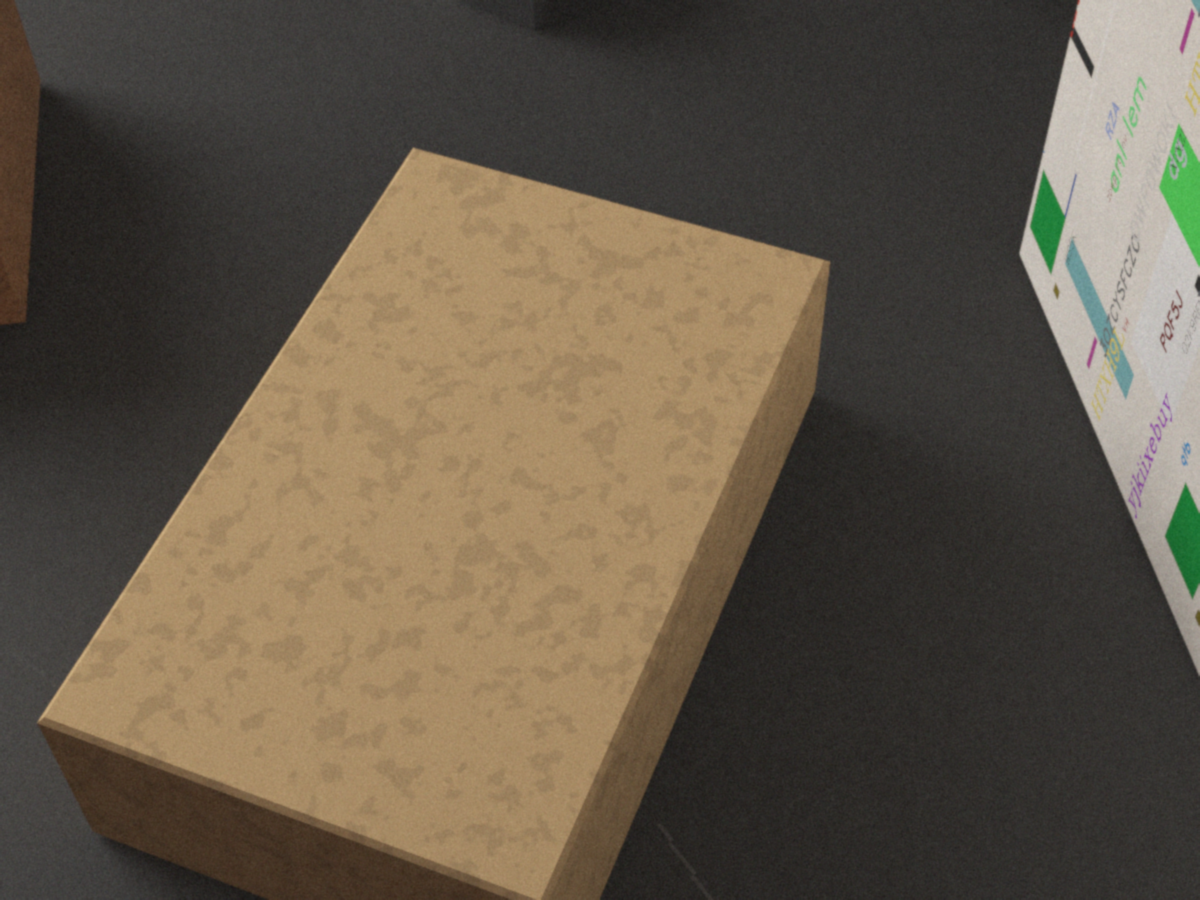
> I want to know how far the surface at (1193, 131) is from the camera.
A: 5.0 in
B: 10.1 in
B
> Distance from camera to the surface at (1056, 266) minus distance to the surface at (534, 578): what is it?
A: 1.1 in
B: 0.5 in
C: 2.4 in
C
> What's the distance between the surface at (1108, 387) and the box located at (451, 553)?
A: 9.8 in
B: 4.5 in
B
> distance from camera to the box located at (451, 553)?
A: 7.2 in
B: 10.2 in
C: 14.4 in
B
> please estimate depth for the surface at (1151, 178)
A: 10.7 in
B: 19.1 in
A
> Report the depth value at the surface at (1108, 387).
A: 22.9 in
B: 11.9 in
B
